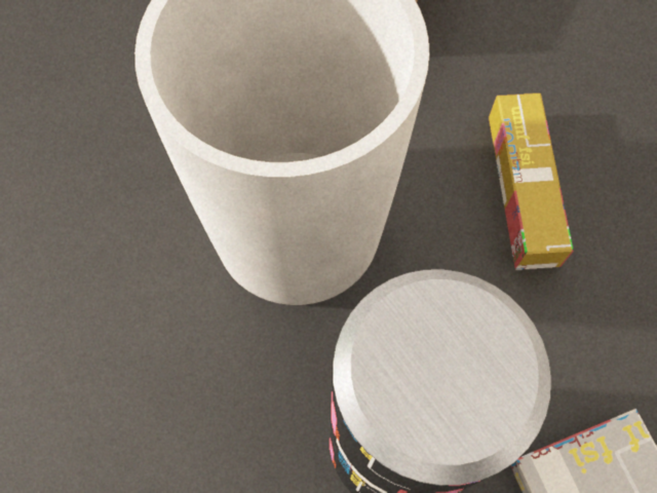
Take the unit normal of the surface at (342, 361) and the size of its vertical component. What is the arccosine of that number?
45 degrees
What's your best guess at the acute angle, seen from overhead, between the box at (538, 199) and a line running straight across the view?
86 degrees
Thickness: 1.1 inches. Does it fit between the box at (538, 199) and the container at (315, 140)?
yep
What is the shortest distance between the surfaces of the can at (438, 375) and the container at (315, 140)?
1.4 inches
